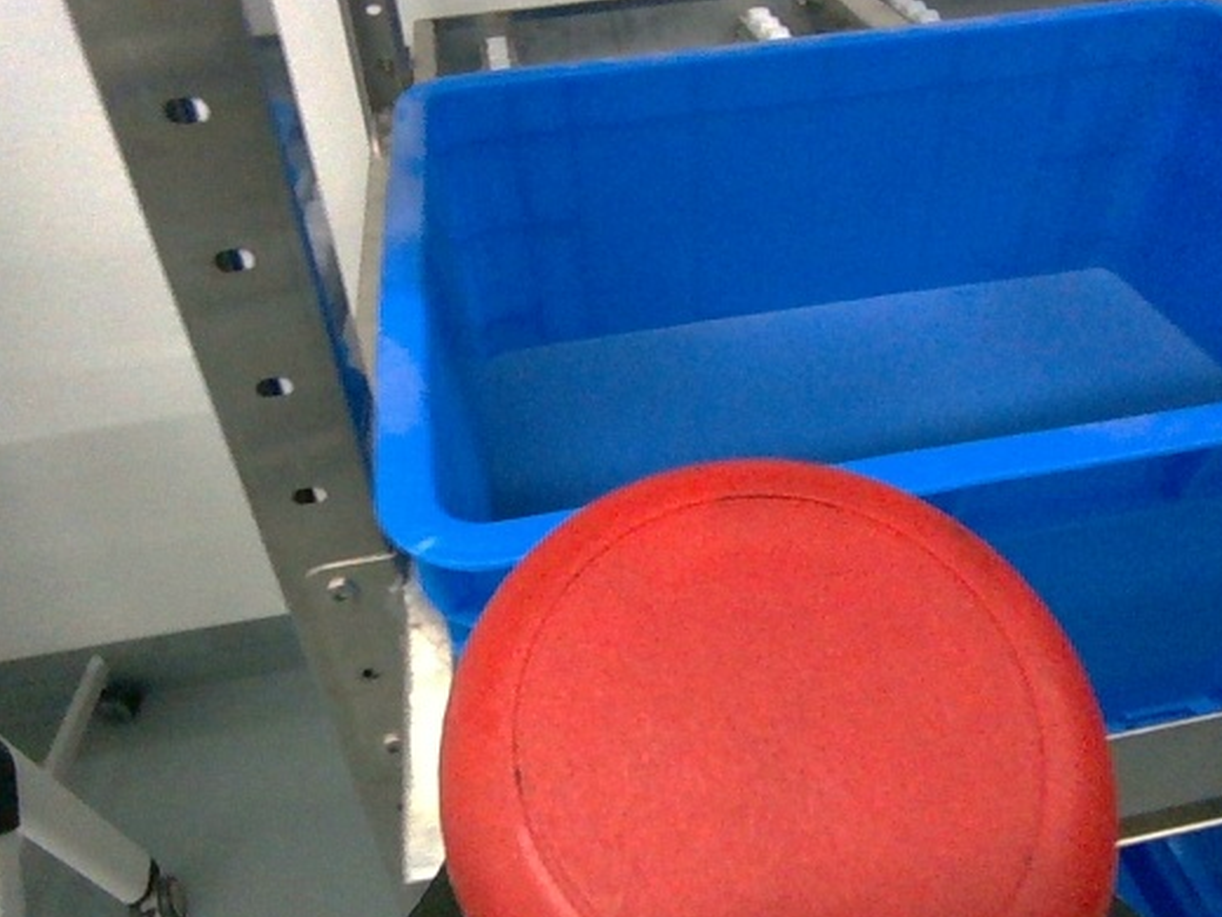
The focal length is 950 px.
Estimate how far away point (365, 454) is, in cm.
37.0
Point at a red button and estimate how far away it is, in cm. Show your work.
Pixel: (779, 758)
Endpoints: (442, 743), (1108, 743)
Apparent size = 1108 − 442 = 666 px
Physical size ≈ 4.6 cm
Depth = focal length × physical size / apparent size = 950 × 4.6 / 666 = 6.6 cm
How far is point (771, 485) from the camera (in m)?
0.070
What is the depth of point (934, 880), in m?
0.060
